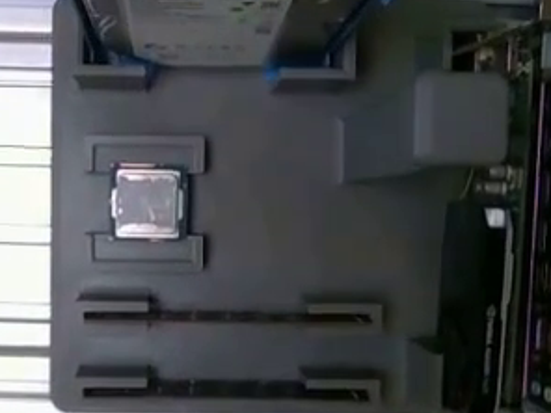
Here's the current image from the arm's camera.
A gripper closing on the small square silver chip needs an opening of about 1.4 inches.
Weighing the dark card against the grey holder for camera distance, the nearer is the dark card.
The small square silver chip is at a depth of 13.8 inches.
